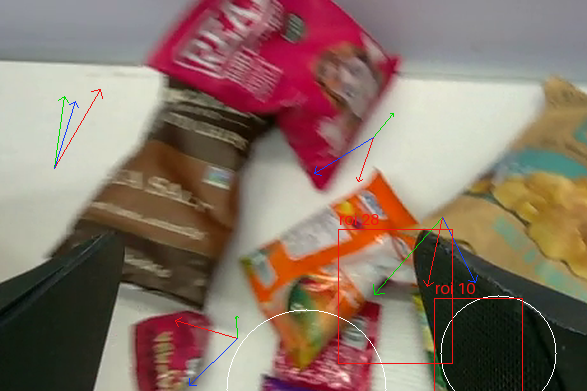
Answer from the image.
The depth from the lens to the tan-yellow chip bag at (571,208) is 375mm.
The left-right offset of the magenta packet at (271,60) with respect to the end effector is 3mm right.
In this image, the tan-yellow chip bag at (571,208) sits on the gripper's right.
